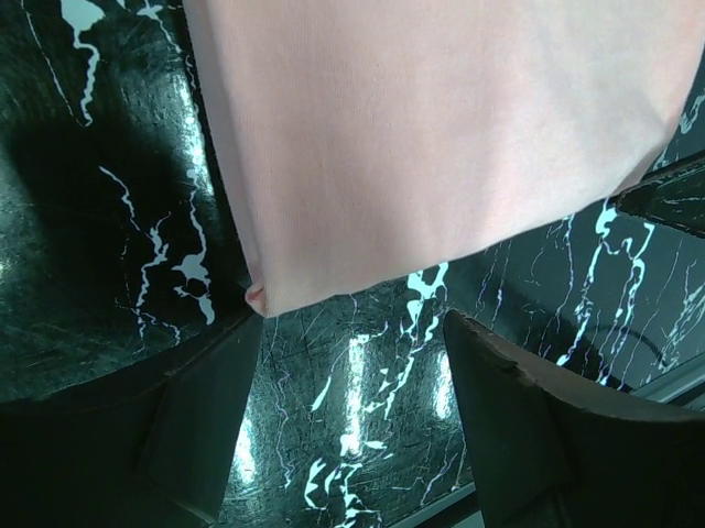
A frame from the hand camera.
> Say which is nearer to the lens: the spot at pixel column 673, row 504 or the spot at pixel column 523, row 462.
The spot at pixel column 673, row 504
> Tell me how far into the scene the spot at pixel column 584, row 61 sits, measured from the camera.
Around 6.0 inches
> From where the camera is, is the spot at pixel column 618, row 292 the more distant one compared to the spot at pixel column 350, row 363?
Yes
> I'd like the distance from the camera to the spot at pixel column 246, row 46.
Around 4.1 inches
